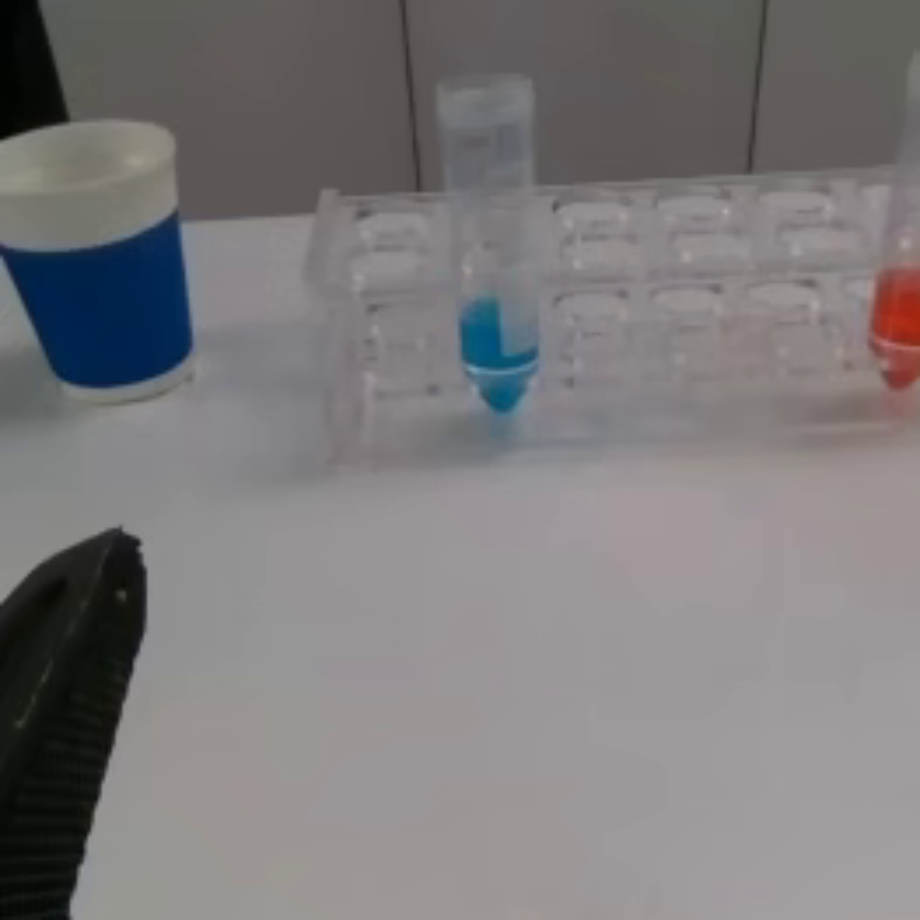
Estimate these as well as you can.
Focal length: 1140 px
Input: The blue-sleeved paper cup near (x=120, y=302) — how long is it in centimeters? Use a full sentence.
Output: Measured along its longest side, the blue-sleeved paper cup near (x=120, y=302) is about 10.6 centimeters.
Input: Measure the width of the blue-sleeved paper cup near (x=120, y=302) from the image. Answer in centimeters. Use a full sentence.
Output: A gripper closing on the blue-sleeved paper cup near (x=120, y=302) needs an opening of about 6.5 centimeters.
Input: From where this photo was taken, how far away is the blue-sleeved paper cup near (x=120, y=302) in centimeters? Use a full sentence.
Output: Along the camera's viewing axis, the blue-sleeved paper cup near (x=120, y=302) is 43.1 centimeters out.
